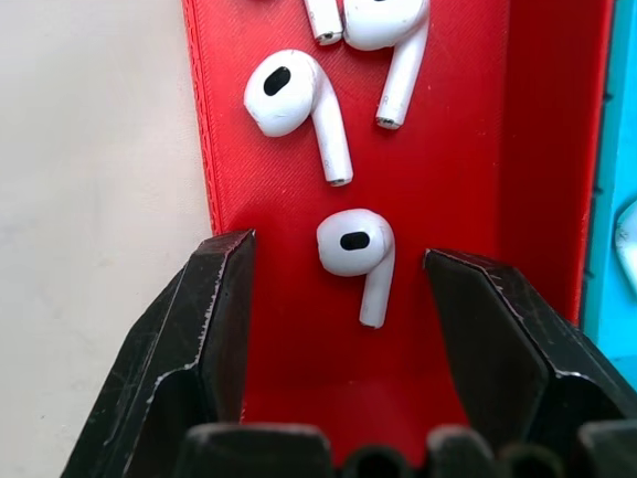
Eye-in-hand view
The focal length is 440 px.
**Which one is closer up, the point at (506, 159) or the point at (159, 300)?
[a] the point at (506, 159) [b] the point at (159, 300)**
[b] the point at (159, 300)

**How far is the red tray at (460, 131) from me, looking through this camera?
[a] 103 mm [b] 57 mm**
[a] 103 mm

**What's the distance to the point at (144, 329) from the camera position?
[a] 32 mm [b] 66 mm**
[b] 66 mm

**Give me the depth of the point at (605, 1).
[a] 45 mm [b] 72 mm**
[b] 72 mm

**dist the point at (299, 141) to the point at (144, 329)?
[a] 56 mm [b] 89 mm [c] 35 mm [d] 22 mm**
[a] 56 mm

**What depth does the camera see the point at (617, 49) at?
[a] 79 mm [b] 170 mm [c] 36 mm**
[a] 79 mm

